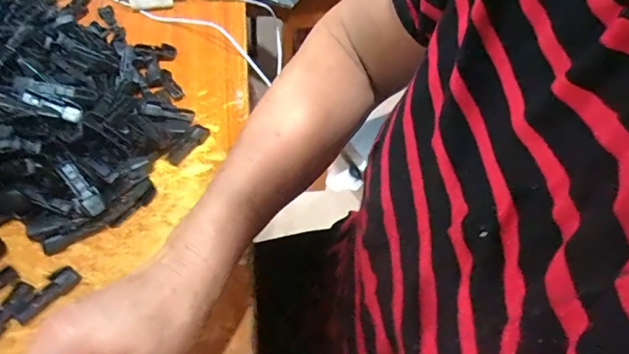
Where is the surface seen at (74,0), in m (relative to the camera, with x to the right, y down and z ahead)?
(-0.317, -0.231, 0.576)

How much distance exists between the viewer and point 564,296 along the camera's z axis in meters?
0.16

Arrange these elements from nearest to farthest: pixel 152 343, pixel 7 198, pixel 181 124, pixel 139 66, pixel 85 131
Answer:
pixel 152 343
pixel 7 198
pixel 85 131
pixel 181 124
pixel 139 66

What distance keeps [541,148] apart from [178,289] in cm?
18.7

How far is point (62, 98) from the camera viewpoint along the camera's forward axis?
397 mm

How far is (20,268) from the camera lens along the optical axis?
1.133ft

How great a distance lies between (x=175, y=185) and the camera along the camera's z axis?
15.99 inches

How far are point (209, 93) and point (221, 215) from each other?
247 mm

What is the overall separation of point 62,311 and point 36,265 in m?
0.16

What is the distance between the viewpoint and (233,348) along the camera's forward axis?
0.32 metres

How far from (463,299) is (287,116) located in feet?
0.56

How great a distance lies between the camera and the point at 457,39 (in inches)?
8.83

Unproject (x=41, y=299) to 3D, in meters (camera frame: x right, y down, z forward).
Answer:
(-0.208, 0.093, 0.331)

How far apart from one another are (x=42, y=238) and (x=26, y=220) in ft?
0.06

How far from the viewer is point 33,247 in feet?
1.19

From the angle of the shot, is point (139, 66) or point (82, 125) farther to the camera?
point (139, 66)

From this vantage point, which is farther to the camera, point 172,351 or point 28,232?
point 28,232

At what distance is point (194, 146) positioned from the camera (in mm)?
435

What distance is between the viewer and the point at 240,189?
0.28 meters

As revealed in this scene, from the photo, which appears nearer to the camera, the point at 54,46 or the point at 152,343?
the point at 152,343

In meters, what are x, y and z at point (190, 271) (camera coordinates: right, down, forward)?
(-0.070, 0.053, 0.249)

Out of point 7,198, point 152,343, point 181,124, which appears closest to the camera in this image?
point 152,343

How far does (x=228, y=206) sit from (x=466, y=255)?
0.14m
